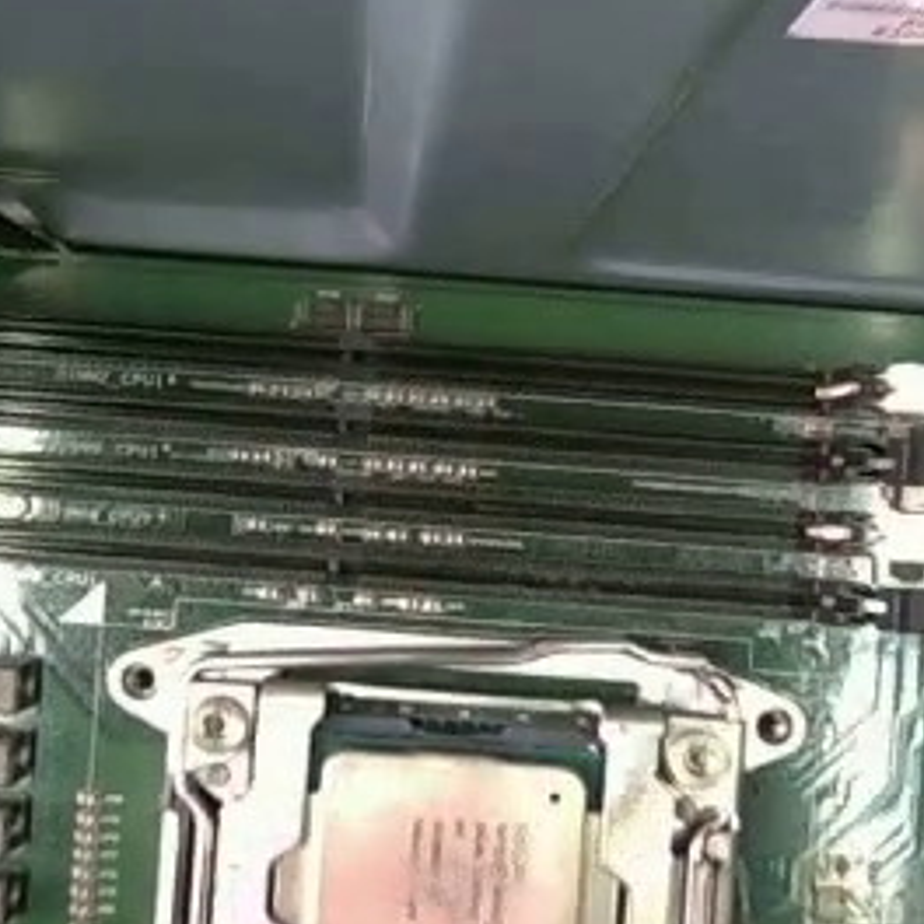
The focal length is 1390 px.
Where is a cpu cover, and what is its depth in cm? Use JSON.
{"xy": [236, 890], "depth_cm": 19.8}
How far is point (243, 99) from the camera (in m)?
0.144
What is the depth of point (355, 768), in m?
0.198
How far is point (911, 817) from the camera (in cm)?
20.6
